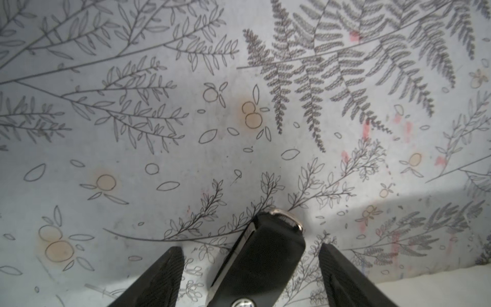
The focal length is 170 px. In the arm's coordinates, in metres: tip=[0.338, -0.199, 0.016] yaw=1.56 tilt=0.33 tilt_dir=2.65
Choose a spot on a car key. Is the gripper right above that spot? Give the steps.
Car key: pixel (268, 239)
Spot straight below the gripper: (248, 252)
Gap right in the image ≈ 0.009 m
Gap up in the image ≈ 0.011 m
Image right, in the arm's axes = (cos(yaw), sin(yaw)) = (cos(1.56), sin(1.56)) = (0.011, 1.000)
Image up, in the arm's axes = (-sin(yaw), cos(yaw)) = (-1.000, 0.011)
Move = gap right · image right + gap up · image up = 0.009 · (0.011, 1.000) + 0.011 · (-1.000, 0.011) = (-0.011, 0.009) m
Target = tip + move = (0.338, -0.199) + (-0.011, 0.009) = (0.327, -0.190) m
Distance to move = √((-0.011)² + 0.009²) = 0.014 m
Lined up (within 0.02 m)? 0.014 < 0.02, so yes
